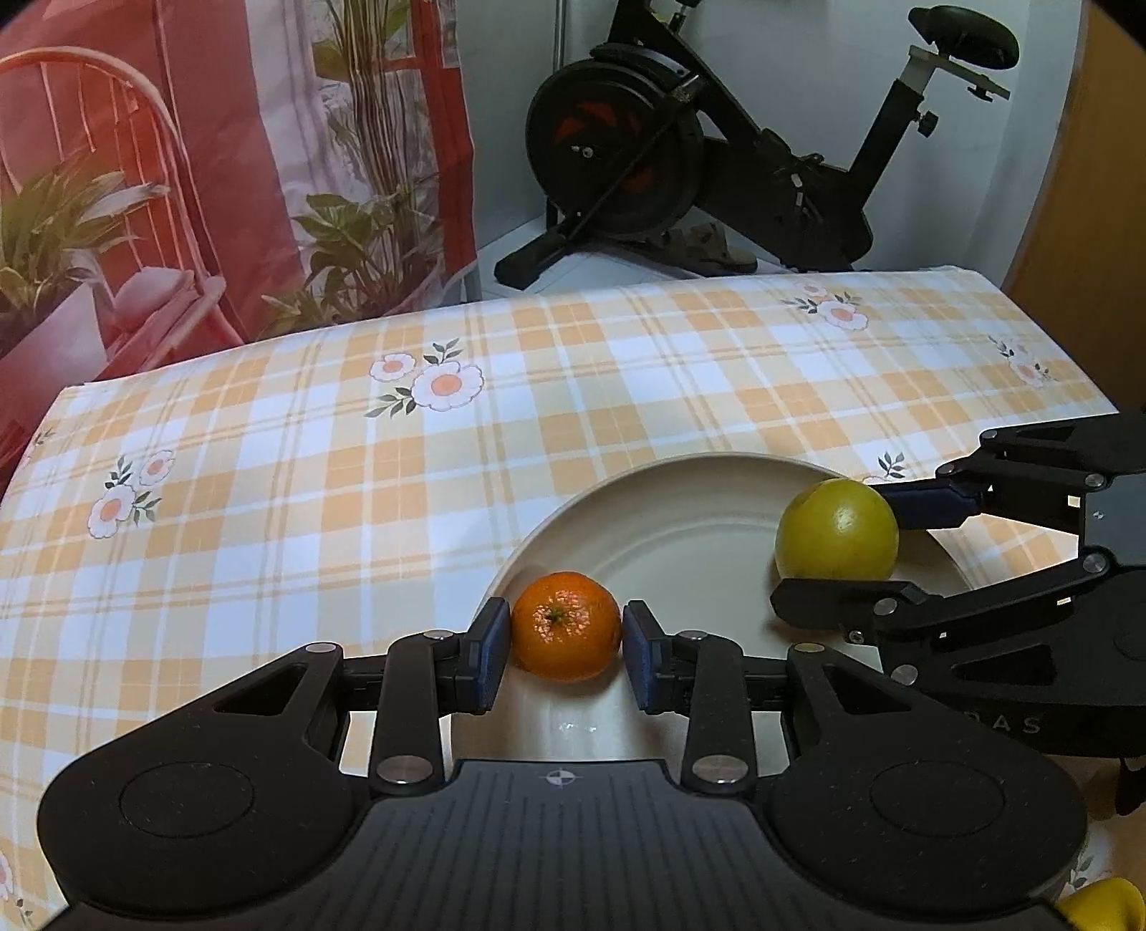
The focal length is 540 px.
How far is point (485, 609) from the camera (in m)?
0.136
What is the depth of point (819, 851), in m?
0.042
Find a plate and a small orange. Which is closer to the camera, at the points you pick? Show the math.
Plate: at (678, 535), depth ≈ 20.4 cm
Small orange: at (566, 621), depth ≈ 15.6 cm
Comparison: 15.6 < 20.4
Answer: small orange
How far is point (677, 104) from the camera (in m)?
0.871
